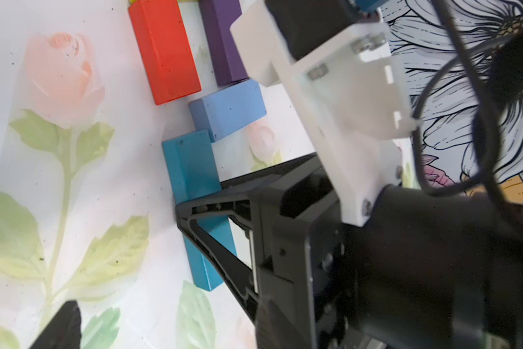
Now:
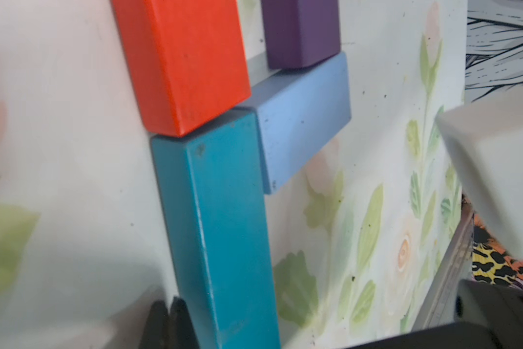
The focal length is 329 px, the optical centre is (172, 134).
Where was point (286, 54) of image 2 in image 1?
[223, 77]
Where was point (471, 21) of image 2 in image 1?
[407, 70]
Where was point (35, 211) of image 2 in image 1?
[113, 128]
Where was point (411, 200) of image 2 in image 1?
hidden
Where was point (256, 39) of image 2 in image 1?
[208, 70]
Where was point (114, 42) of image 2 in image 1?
[141, 68]
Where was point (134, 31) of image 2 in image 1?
[149, 62]
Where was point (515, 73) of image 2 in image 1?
[448, 105]
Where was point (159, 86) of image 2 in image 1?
[159, 81]
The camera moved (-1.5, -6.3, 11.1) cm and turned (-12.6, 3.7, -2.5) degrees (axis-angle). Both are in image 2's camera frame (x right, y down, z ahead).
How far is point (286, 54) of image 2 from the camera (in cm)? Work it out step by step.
In image 1: (223, 77)
Lens distortion: small
Corrected for the turn = (223, 77) rotated by (12.6, -3.7, 2.5) degrees = (208, 1)
Disparity in x = 208 - 286 = -78 px
Pixels from centre = 208 - 172 = 36 px
Depth = (focal length * move right - pixels from centre * move ahead) / disparity = (329 * (-1.5) - 36 * 11.1) / (-78) = (-493.5 - 399.6) / (-78) = -893.1 / (-78) = 11.5 cm
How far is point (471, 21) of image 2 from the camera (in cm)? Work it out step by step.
In image 1: (407, 70)
Lens distortion: small, but non-square pixels can throw off triangulation
Estimated depth: about 38.5 cm
